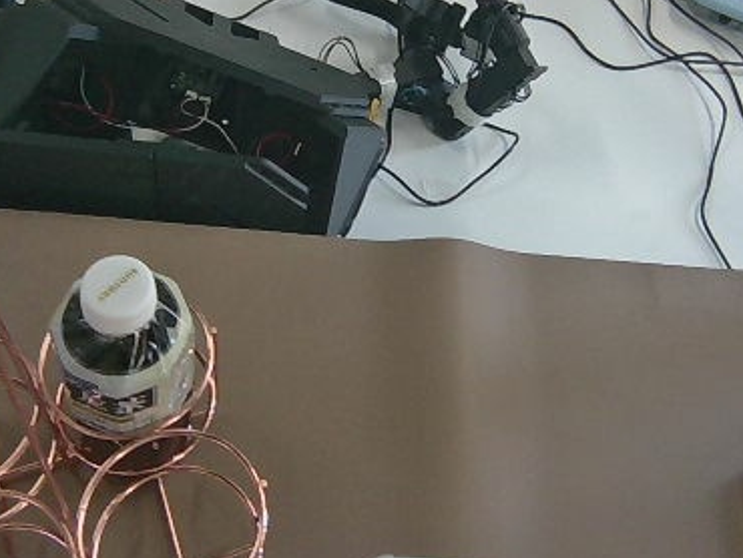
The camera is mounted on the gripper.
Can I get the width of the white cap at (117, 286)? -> Around 3.0 cm, I'd say.
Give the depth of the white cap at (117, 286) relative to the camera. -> Close to 38.4 cm.
